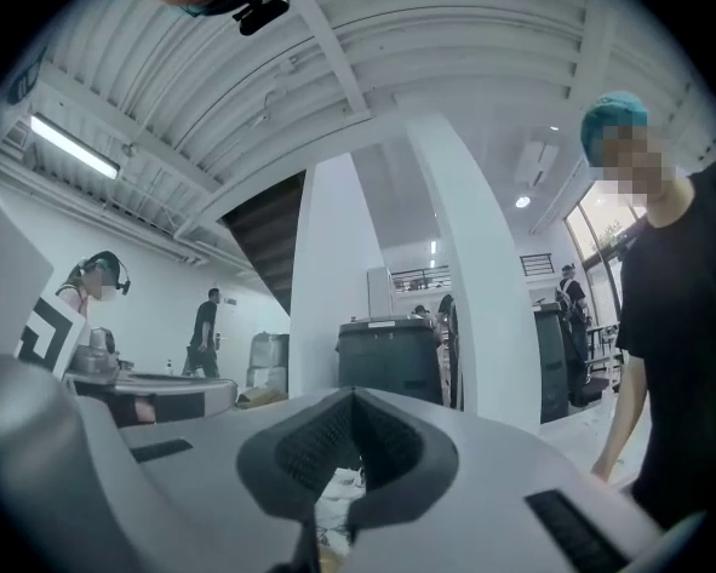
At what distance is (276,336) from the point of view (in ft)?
6.57

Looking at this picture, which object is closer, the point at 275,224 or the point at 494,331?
the point at 494,331

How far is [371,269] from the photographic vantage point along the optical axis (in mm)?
2336

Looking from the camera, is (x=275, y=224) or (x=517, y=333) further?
(x=275, y=224)

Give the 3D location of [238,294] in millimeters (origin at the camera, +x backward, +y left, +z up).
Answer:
(-3296, 2422, -146)

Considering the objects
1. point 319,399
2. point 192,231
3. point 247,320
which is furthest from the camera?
point 247,320

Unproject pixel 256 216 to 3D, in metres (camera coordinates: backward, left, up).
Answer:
(-1.903, 1.173, 0.830)

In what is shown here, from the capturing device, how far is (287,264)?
2.34 meters

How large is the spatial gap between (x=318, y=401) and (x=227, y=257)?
3.34m

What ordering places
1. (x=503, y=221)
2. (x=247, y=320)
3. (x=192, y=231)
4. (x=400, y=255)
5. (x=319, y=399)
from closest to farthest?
(x=319, y=399) < (x=503, y=221) < (x=192, y=231) < (x=247, y=320) < (x=400, y=255)

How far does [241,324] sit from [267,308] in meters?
0.76

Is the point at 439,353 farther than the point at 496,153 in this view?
No

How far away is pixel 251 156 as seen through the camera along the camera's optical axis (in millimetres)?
1386

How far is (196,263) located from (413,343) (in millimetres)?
3480

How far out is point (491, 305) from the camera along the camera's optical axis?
472 mm

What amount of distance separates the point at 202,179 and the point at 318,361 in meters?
2.09

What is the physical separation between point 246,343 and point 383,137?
3923mm

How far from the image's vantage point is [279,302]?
8.891 feet

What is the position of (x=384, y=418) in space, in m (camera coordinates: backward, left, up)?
(-0.074, -0.013, -0.063)

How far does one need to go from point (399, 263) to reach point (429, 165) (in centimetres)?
553.4

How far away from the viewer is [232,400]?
128 mm

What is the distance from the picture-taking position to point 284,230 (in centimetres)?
208.8

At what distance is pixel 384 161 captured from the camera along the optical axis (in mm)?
3529
